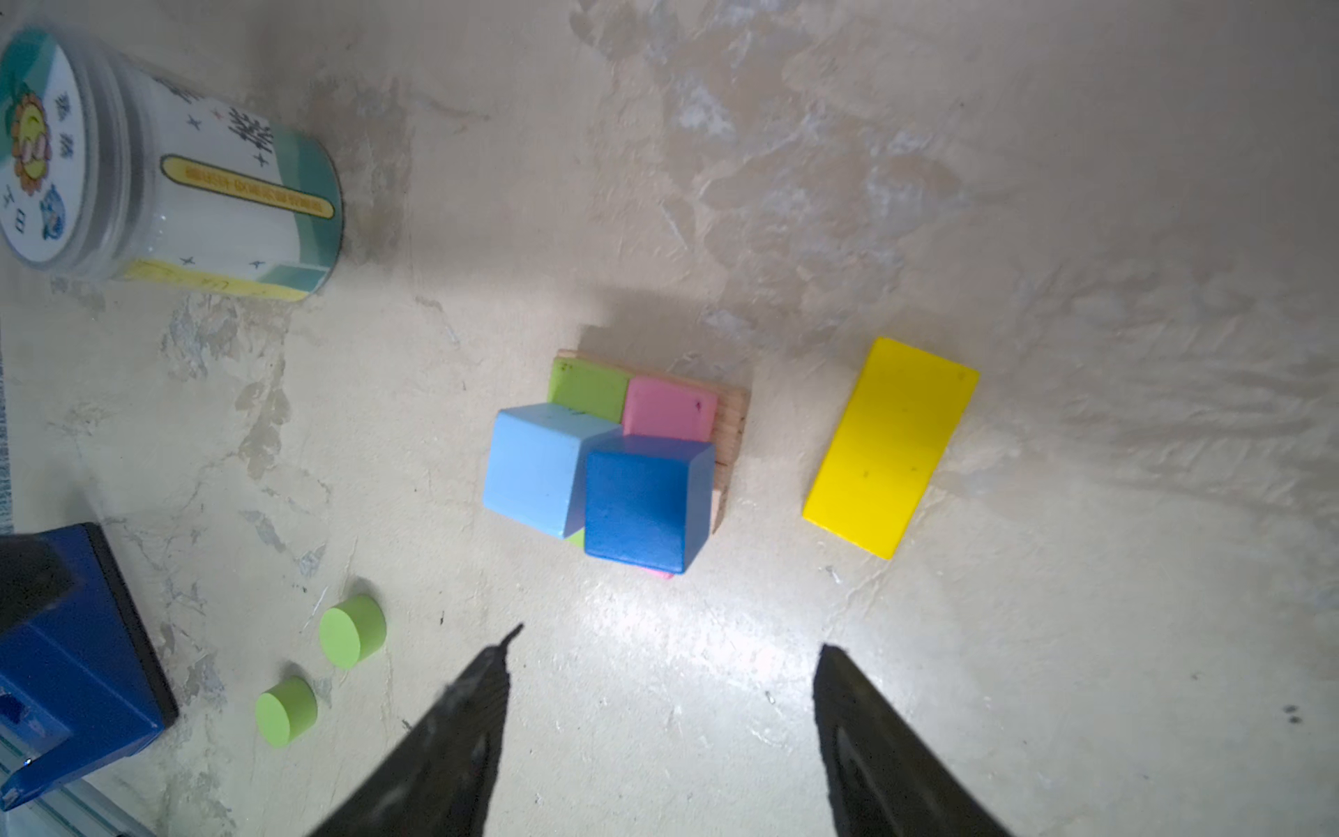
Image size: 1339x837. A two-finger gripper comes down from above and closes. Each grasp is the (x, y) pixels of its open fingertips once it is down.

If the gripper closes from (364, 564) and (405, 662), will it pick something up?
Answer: No

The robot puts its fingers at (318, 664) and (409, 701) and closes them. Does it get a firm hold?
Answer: No

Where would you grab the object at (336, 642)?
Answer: [[342, 578], [381, 674]]

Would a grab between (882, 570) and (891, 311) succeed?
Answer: Yes

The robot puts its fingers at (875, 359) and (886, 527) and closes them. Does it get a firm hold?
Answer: No

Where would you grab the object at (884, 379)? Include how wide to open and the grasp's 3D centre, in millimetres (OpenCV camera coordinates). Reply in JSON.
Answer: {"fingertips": [[804, 410], [964, 481]], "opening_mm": 53, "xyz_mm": [73, 10, 157]}

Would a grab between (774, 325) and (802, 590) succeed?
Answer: No

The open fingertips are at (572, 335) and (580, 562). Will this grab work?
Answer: Yes

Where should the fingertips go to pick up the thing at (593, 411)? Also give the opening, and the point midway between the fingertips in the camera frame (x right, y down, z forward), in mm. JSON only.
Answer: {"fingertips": [[600, 564], [652, 361]], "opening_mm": 69, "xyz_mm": [-13, 17, 161]}

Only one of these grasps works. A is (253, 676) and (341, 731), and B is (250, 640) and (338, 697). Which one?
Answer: A

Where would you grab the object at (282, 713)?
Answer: [[276, 663], [314, 749]]

